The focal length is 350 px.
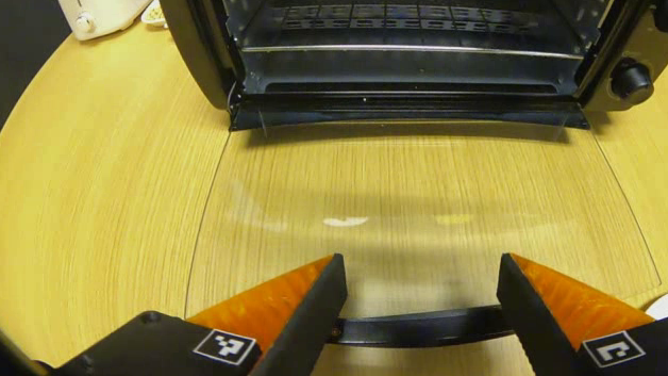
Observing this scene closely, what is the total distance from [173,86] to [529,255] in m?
0.312

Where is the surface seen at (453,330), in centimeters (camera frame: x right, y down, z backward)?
(4.8, 7.6, -13.6)

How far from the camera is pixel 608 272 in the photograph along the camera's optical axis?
0.490 feet

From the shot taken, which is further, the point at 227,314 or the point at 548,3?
the point at 548,3

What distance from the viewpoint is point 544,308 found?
94 millimetres

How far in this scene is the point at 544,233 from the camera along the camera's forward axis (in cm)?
17.1

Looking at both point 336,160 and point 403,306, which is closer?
point 403,306

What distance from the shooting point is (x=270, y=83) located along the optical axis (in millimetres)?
211

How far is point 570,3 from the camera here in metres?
0.152

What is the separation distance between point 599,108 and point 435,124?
121mm

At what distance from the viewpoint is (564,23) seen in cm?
16.5

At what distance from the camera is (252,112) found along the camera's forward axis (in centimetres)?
21.5

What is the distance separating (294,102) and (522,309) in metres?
0.181

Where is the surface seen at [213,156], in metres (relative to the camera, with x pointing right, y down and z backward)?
(-0.087, -0.022, -0.231)

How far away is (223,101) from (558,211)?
232 mm

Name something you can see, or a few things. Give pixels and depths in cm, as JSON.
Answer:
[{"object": "oven door handle", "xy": [419, 327], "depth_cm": 14.0}]

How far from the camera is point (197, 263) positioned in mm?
194

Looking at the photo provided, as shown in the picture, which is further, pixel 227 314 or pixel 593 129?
pixel 593 129
